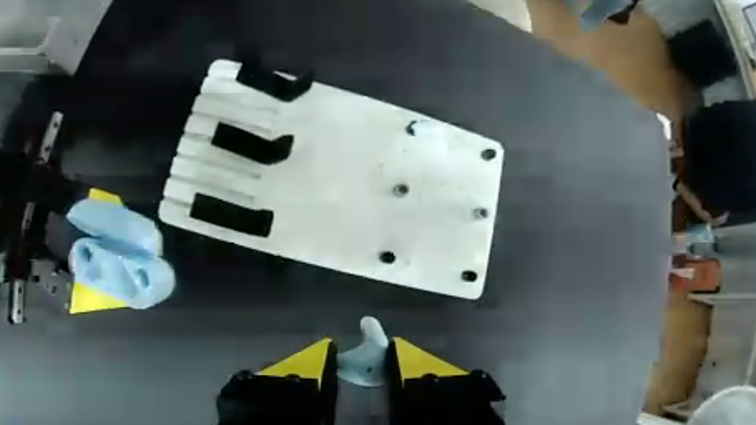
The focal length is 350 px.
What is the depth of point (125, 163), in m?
0.26
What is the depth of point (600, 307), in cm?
36.3
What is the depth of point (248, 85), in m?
0.27
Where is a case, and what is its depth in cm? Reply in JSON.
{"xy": [122, 258], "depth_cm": 12.4}
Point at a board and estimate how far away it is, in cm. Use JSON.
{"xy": [359, 190], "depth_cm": 30.3}
